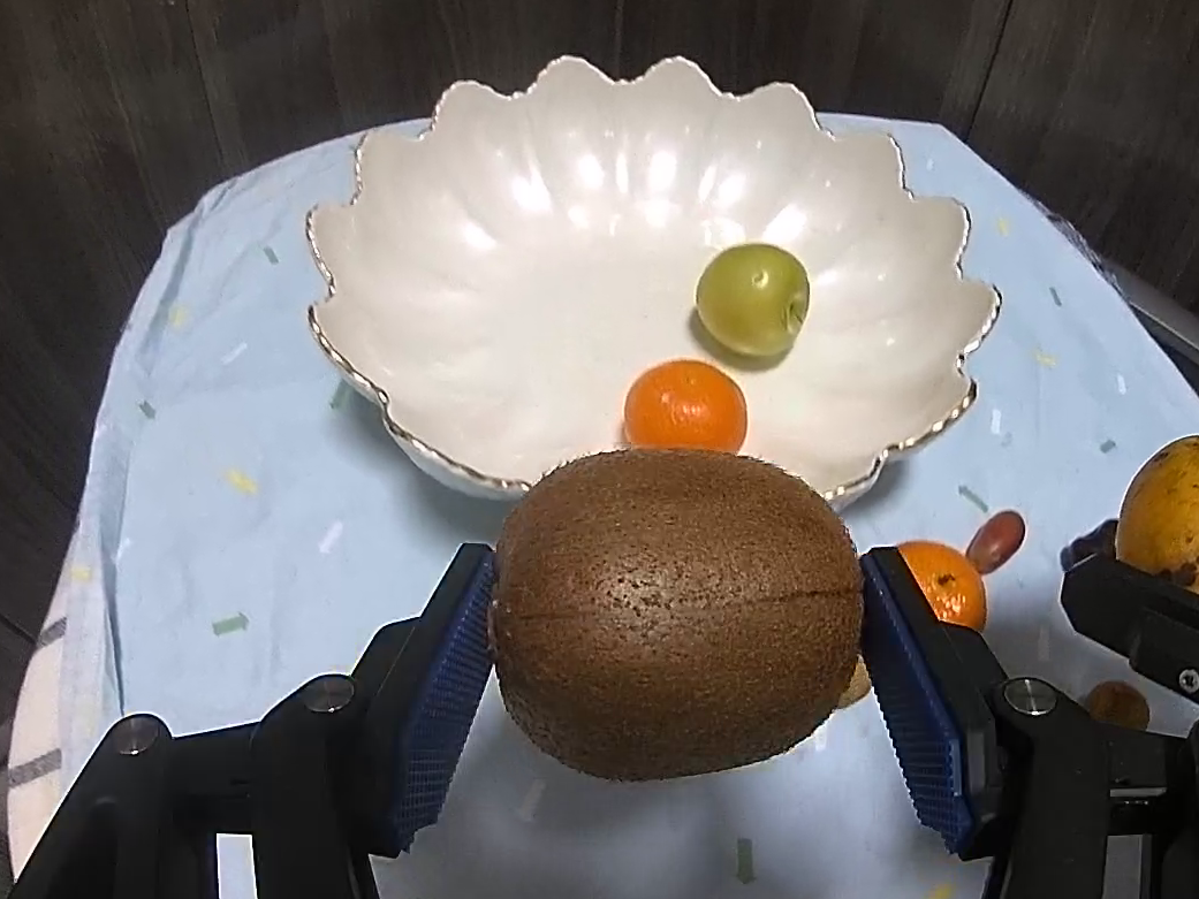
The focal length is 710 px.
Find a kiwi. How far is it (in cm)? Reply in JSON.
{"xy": [676, 610], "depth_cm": 8.8}
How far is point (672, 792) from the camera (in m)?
0.19
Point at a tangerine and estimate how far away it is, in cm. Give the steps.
Position in the image: (683, 402)
Edge pixels: (625, 400), (746, 407)
Size in pixels = sqrt((746 - 625)^2 + (407 - 400)^2) = 121 px
Physical size: about 4.3 cm
Distance = focal length * physical size / size in pixels = 710 * 4.3 / 121 = 25.2 cm
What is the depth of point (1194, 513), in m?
0.12
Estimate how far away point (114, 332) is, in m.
0.41
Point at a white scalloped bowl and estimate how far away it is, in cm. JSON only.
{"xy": [516, 257], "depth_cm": 34.0}
